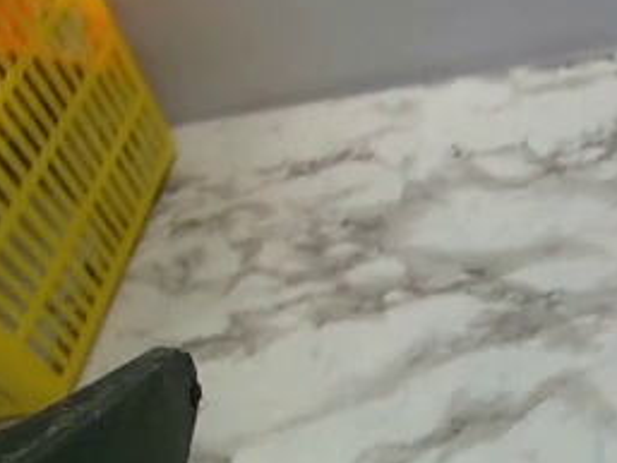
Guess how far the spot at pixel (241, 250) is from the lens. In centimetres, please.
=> 68.1 centimeters
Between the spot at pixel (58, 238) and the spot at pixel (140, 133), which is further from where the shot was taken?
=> the spot at pixel (140, 133)
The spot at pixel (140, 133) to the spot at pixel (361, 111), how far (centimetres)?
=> 16.4 centimeters
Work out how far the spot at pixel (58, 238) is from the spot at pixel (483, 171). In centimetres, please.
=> 27.7 centimeters
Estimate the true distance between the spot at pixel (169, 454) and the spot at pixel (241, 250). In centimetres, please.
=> 53.8 centimeters
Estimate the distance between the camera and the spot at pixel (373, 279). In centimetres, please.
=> 60.1 centimeters
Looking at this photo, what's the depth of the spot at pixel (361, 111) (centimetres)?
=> 73.4 centimeters
